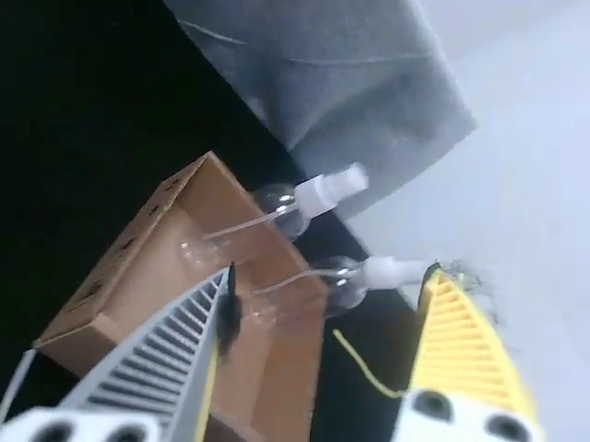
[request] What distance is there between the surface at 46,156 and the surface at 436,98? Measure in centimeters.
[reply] 39.5
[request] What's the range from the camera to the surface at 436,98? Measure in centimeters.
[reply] 47.4
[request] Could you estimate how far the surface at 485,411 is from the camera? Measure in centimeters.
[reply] 7.1
